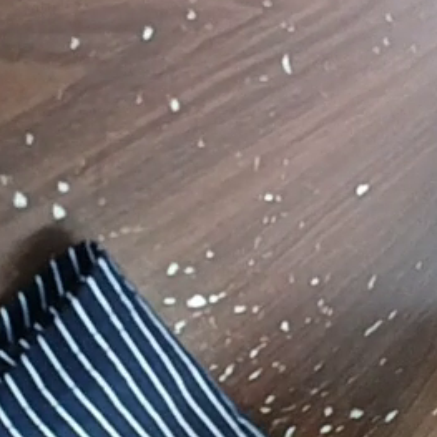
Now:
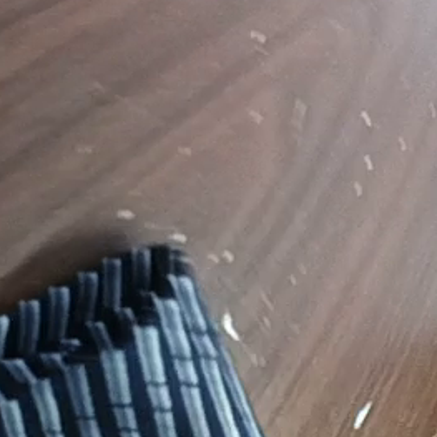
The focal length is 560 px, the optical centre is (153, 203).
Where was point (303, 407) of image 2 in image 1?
[322, 148]
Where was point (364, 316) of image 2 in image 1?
[370, 126]
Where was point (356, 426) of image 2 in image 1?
[357, 194]
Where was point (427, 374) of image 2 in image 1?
[415, 209]
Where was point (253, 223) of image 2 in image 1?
[307, 24]
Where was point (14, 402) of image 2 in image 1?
moved
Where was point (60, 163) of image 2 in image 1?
out of view
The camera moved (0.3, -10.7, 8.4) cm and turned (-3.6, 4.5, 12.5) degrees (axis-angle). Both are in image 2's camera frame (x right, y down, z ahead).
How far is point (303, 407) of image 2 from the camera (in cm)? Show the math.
Match in image 1: (322, 148)
Lens distortion: too large to triangulate
Estimated depth ≈ 14.5 cm
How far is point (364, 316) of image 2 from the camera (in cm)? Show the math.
Match in image 1: (370, 126)
Lens distortion: too large to triangulate
Estimated depth ≈ 16.8 cm
